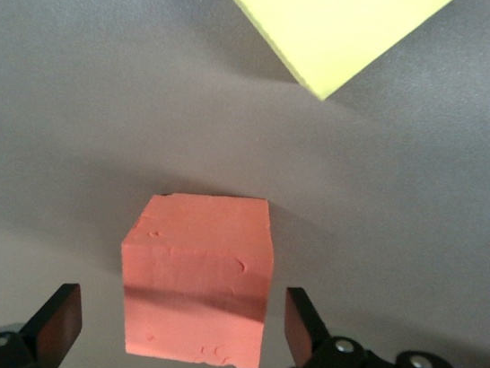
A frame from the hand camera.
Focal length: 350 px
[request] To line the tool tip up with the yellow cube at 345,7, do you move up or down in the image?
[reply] Up in the wrist-cam view.
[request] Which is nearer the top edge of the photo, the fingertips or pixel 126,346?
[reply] The fingertips are nearer the top of the photo than pixel 126,346.
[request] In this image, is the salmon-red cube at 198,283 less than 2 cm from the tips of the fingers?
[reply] No.
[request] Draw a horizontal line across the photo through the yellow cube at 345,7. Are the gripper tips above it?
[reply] No.
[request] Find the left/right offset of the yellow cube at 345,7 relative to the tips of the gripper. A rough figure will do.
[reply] 5 cm to the right.
